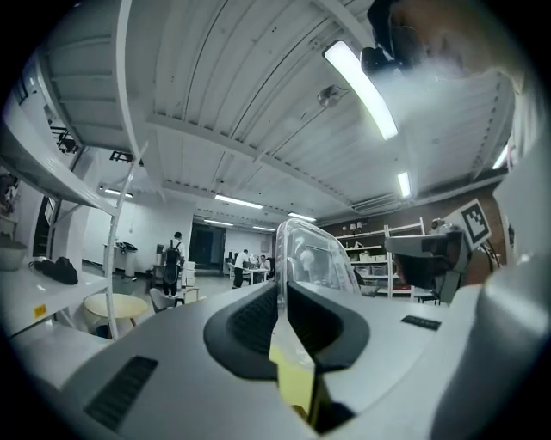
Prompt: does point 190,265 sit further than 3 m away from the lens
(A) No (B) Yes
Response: (B)

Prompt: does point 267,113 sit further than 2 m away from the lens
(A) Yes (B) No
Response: (B)

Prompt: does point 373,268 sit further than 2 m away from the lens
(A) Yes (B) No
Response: (A)

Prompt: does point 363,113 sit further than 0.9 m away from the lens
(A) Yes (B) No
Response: (A)

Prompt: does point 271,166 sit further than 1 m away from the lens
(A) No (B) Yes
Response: (B)

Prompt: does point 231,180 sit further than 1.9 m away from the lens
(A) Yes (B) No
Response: (A)

